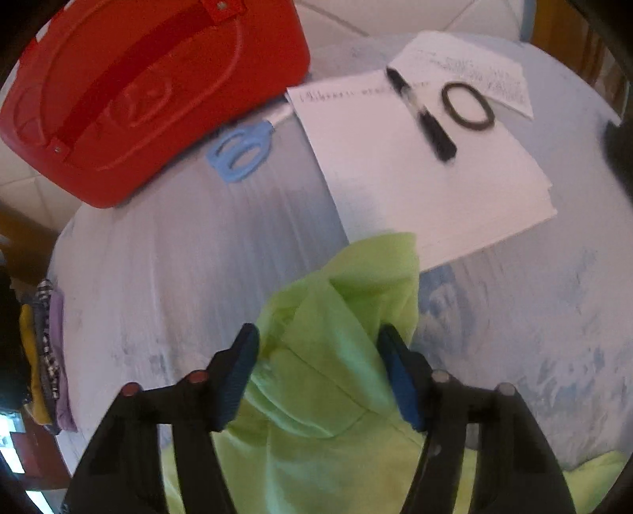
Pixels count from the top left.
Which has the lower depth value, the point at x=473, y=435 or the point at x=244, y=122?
The point at x=473, y=435.
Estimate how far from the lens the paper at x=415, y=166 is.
15.4 centimetres.
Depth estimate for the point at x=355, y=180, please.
16.0 centimetres.
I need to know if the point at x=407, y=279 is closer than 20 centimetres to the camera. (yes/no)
Yes.
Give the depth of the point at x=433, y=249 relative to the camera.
13.6 centimetres.
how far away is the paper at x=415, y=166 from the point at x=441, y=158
2.3 centimetres.
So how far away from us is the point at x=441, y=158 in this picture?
15.2 centimetres.
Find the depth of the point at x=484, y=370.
10.7 centimetres.
